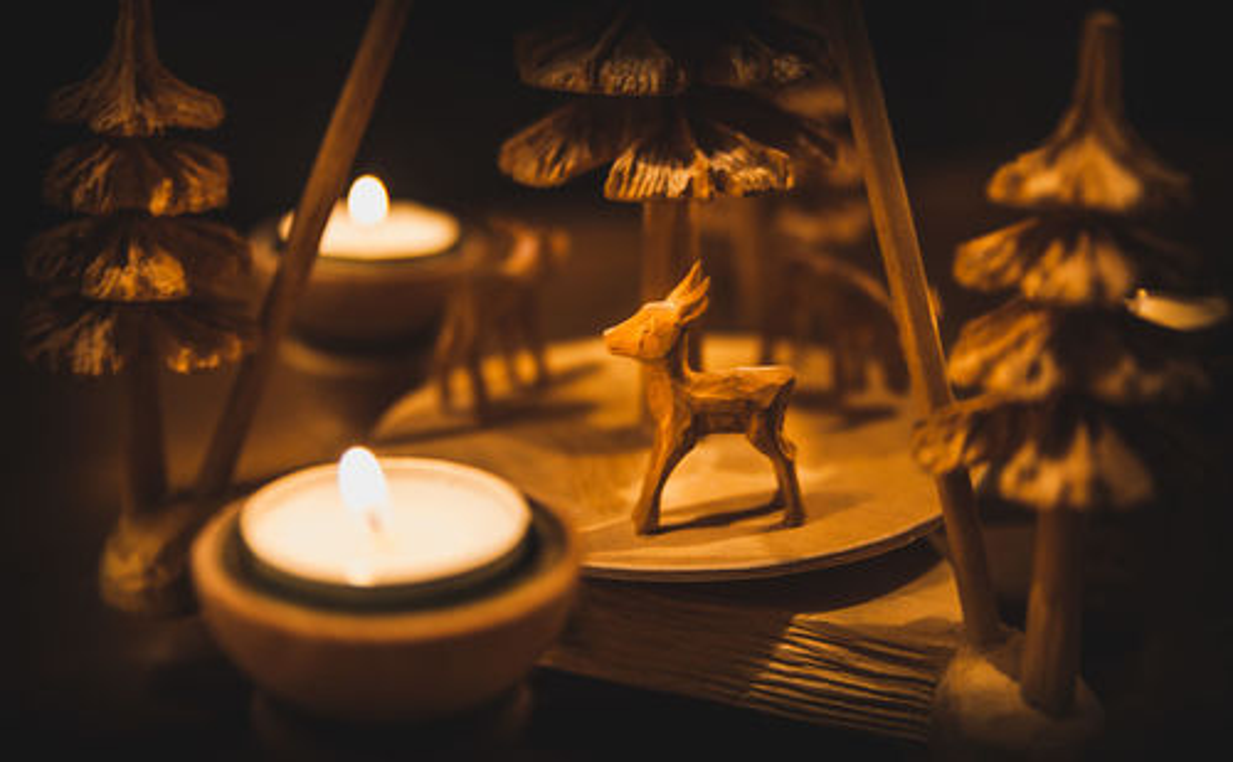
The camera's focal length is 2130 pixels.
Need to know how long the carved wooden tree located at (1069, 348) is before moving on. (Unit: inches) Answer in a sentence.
The estimate for the length of the carved wooden tree located at (1069, 348) is 3.7 in.

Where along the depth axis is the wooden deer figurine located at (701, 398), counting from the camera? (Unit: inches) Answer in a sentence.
The wooden deer figurine located at (701, 398) is at a depth of 13.3 in.

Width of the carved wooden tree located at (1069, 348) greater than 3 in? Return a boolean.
false

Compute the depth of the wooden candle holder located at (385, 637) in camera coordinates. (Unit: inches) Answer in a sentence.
From the viewpoint of this photo, the wooden candle holder located at (385, 637) is 10.5 in away.

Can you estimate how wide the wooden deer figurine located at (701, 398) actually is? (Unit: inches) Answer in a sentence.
The physical width of the wooden deer figurine located at (701, 398) comes out to 1.3 in.

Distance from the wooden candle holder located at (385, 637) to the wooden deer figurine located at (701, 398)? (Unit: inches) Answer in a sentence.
distance from the wooden deer figurine located at (701, 398) to the wooden candle holder located at (385, 637) is roughly 3.4 in

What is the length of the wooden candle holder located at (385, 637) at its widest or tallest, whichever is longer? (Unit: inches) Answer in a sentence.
From one end to the other, the wooden candle holder located at (385, 637) is roughly 1.7 in.

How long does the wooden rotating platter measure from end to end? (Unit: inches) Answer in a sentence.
The longest side of the wooden rotating platter is approximately 3.8 in.

